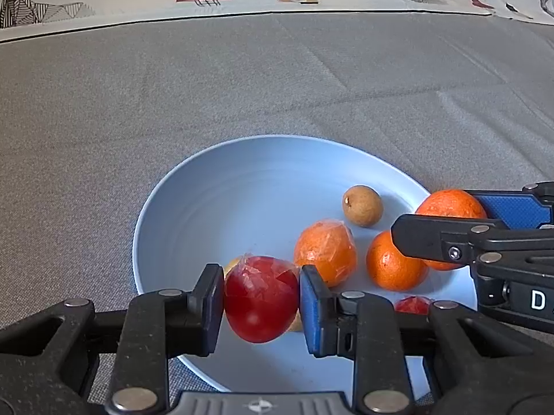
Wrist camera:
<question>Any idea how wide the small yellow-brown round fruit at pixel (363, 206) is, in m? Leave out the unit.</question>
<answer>0.03</answer>
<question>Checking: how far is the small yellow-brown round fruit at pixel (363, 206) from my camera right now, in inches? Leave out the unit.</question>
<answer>11</answer>
